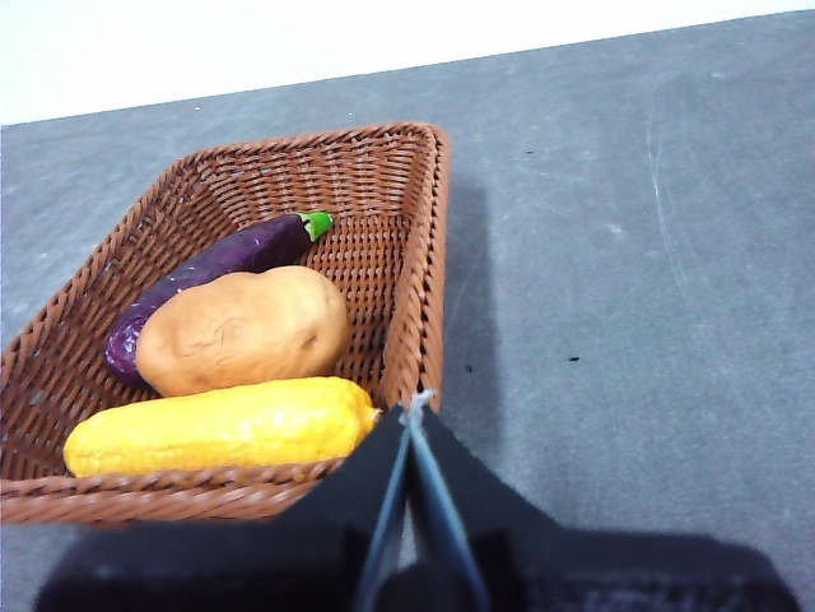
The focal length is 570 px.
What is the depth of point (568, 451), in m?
0.248
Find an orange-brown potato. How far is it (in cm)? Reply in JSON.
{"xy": [243, 329], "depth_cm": 24.0}
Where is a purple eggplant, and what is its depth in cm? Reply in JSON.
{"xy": [218, 264], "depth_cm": 30.7}
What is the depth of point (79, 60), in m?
0.710
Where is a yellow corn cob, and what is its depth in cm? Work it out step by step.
Position in the image: (218, 427)
Opposite edges: (67, 440), (376, 415)
Apparent size = sqrt((376 - 67)^2 + (440 - 415)^2) = 310 px
Actual size ≈ 12.6 cm
Distance = focal length * actual size / apparent size = 570 * 12.6 / 310 = 23.2 cm
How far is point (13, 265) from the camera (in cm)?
45.2
